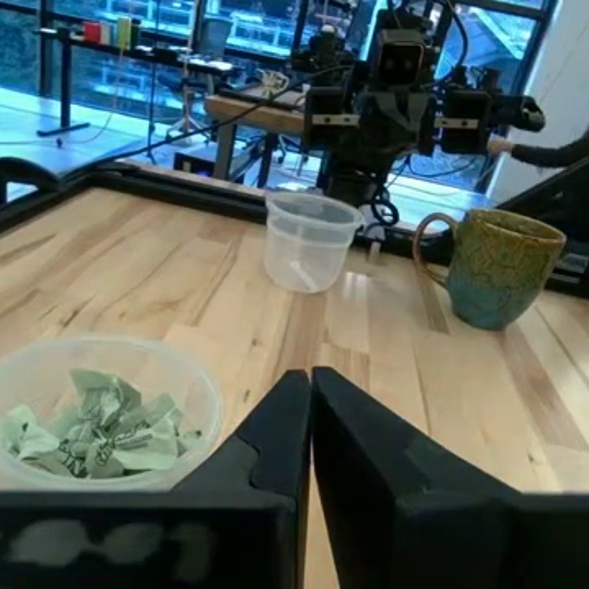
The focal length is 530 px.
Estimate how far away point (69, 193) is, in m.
0.702
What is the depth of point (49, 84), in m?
4.959
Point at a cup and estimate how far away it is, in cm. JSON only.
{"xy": [508, 244], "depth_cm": 51.9}
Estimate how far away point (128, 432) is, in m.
0.240
